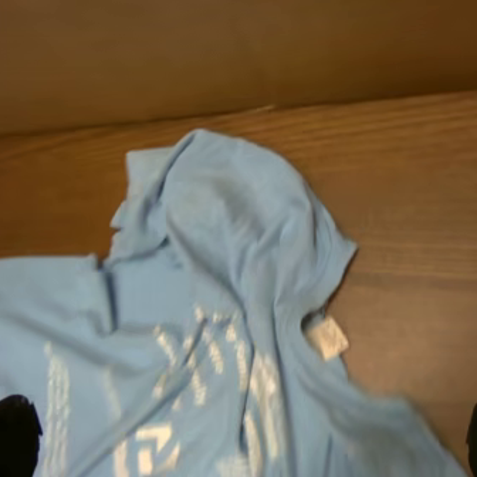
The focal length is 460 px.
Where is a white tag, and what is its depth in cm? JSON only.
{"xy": [328, 340], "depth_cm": 36.6}
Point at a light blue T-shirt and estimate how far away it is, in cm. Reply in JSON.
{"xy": [202, 416], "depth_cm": 37.8}
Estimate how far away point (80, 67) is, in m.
0.41
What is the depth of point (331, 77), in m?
0.41
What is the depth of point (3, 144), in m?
0.54
